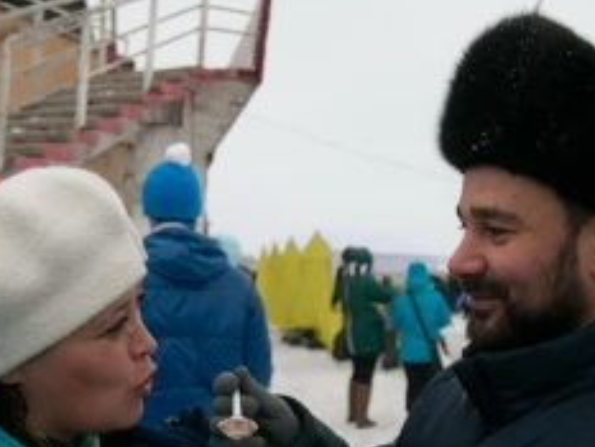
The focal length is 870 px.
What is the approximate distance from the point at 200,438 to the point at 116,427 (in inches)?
12.3

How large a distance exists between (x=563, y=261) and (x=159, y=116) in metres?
9.57

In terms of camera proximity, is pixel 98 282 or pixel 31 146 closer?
pixel 98 282

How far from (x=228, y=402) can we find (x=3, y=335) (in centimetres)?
50

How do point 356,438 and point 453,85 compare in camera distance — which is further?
point 356,438

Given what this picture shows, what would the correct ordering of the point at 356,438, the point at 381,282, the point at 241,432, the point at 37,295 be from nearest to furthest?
the point at 37,295 → the point at 241,432 → the point at 356,438 → the point at 381,282

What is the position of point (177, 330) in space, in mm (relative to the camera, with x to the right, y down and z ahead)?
(-480, 440, 3508)

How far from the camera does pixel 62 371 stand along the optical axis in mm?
1383

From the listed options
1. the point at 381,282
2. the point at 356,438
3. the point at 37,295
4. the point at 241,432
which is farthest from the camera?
the point at 381,282

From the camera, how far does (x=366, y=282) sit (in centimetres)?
985

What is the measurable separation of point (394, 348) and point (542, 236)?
13.7 m

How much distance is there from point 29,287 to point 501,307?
720mm

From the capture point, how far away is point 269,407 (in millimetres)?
1702

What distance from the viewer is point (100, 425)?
56.1 inches

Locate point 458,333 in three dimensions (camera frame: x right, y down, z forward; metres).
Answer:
(3.74, 2.57, 19.77)

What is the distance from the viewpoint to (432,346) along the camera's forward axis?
353 inches

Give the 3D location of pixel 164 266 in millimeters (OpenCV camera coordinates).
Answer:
(-537, 185, 3569)

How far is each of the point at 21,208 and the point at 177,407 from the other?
88.5 inches

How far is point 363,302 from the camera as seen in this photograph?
375 inches

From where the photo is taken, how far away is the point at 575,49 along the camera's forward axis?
1.38 metres

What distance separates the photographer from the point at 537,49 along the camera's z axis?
56.0 inches

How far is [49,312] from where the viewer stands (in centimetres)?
133

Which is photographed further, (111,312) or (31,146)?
(31,146)
